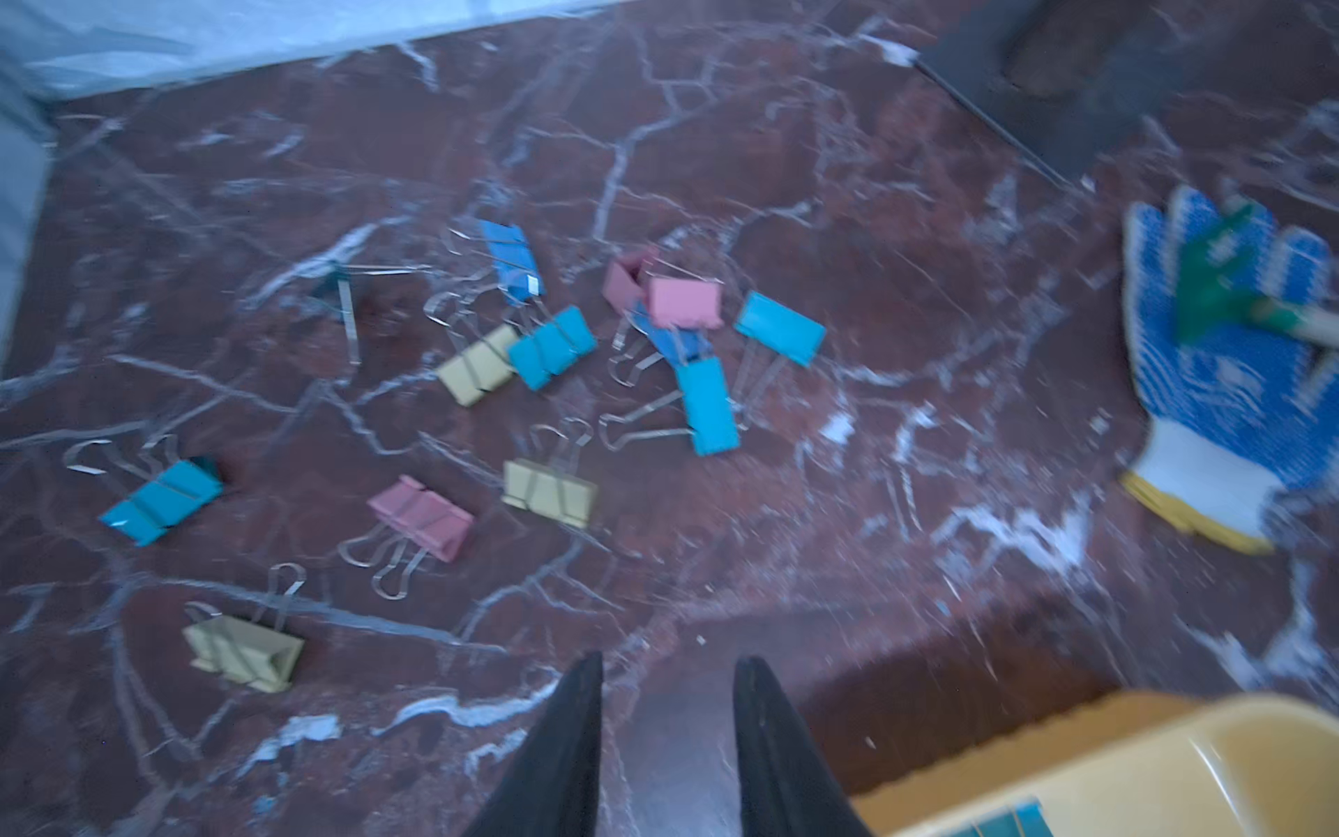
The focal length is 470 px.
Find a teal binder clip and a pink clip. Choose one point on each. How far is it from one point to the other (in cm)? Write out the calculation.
Teal binder clip: pixel (178, 489), depth ~ 27.7 cm
Pink clip: pixel (411, 510), depth ~ 26.9 cm
Gap in the image plane ~ 14.3 cm
Depth gap = 27.7 - 26.9 = 0.8 cm
Straight-line distance = sqrt(gap in the image plane**2 + depth gap**2) = sqrt(14.3**2 + 0.8**2) = 14.3 cm
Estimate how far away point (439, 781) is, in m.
0.246
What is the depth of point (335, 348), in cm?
31.5
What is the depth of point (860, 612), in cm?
26.1
